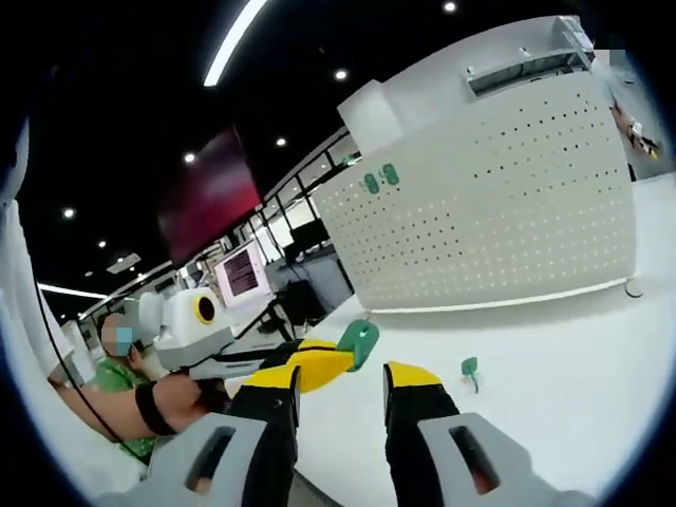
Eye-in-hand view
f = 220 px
<question>Estimate the camera's range to the pegboard near 496,211.
A. 15.9 cm B. 30.5 cm</question>
<answer>B</answer>
<question>Estimate the camera's range to the small hook near 469,367.
A. 53.9 cm B. 24.8 cm</question>
<answer>B</answer>
<question>Estimate the camera's range to the spot at 331,160.
A. 203.6 cm B. 394.6 cm C. 1482.8 cm D. 765.0 cm</question>
<answer>B</answer>
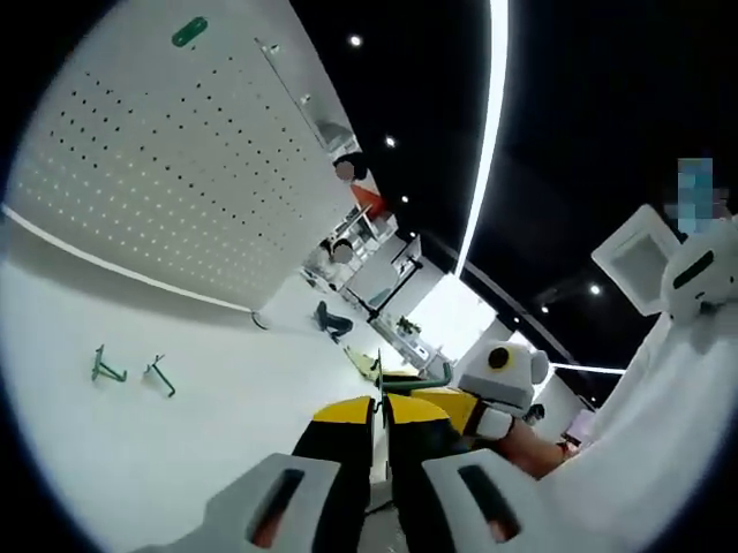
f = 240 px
<question>Estimate the camera's range to the spot at 278,403.
A. 35.0 cm B. 19.5 cm C. 10.9 cm D. 6.1 cm</question>
<answer>A</answer>
<question>Estimate the camera's range to the spot at 381,248.
A. 4979.6 cm B. 591.8 cm C. 1203.7 cm D. 2448.3 cm</question>
<answer>B</answer>
<question>Estimate the camera's range to the spot at 235,408.
A. 26.1 cm B. 13.6 cm</question>
<answer>A</answer>
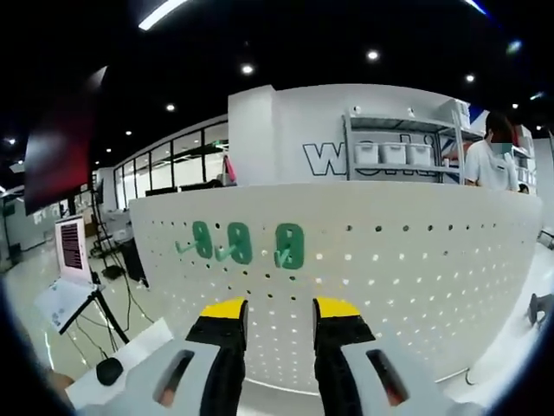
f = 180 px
<question>Estimate the camera's range to the spot at 138,163.
A. 221.4 cm B. 428.3 cm C. 59.2 cm D. 114.5 cm</question>
<answer>B</answer>
<question>Estimate the camera's range to the white perforated mounting plate near 416,286.
A. 13.2 cm B. 7.4 cm</question>
<answer>A</answer>
<question>Estimate the camera's range to the spot at 347,298.
A. 73.6 cm B. 159.7 cm C. 33.9 cm D. 15.7 cm</question>
<answer>D</answer>
